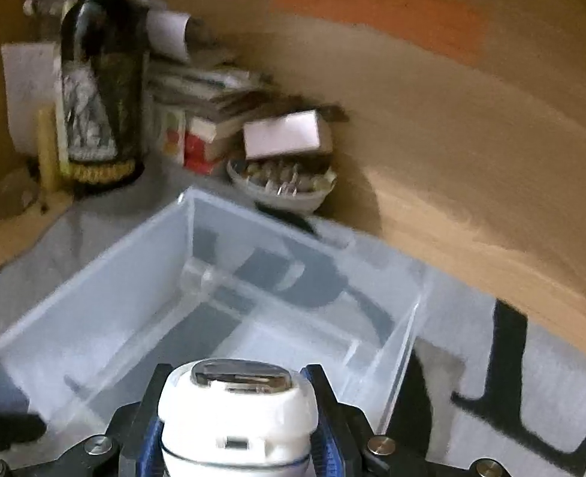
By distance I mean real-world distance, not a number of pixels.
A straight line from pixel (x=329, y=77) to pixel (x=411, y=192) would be 148mm long.
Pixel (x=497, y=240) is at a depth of 362mm.
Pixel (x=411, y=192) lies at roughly 385mm from the camera.
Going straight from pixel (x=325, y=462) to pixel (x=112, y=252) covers 152mm.
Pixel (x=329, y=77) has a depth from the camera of 363mm.
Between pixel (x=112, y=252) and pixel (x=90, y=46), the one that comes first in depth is pixel (x=112, y=252).
